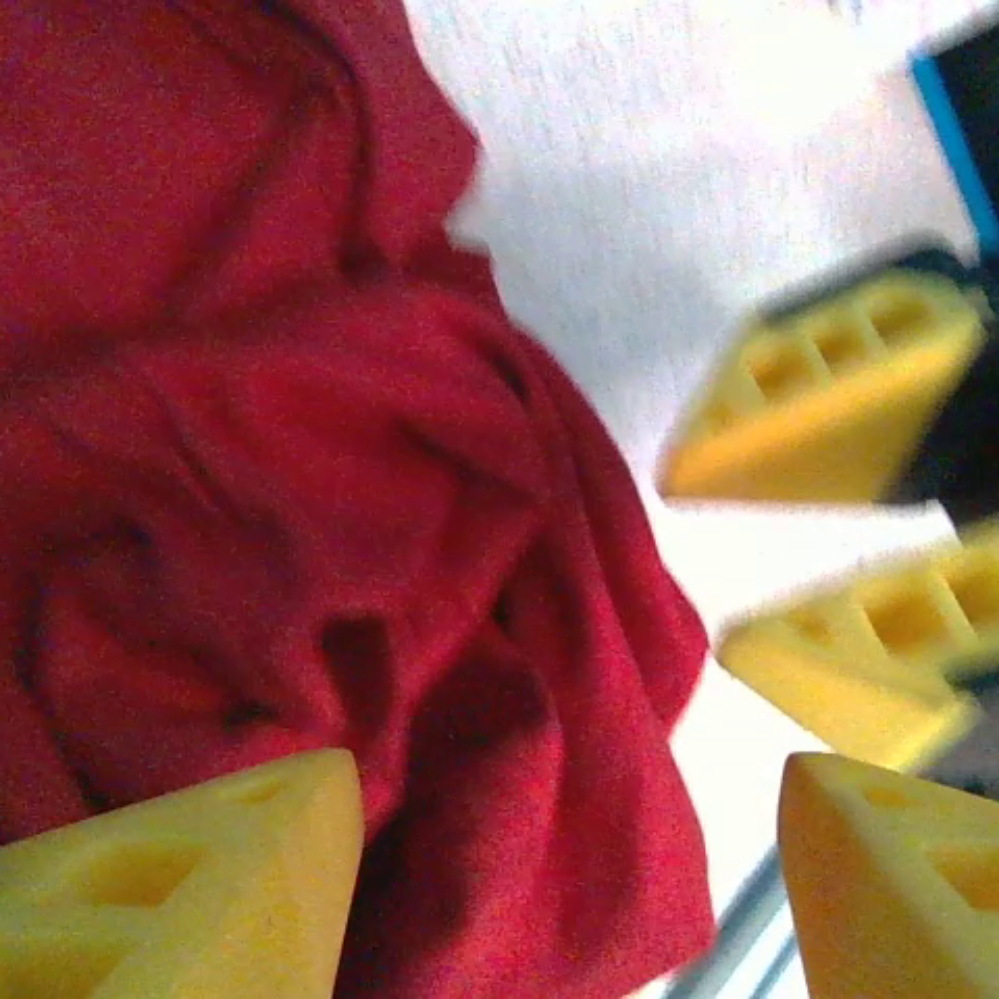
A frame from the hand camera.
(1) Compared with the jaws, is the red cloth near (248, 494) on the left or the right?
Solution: Left, no doubt.
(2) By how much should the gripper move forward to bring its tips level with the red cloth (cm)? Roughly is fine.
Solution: Around 7 cm to go.
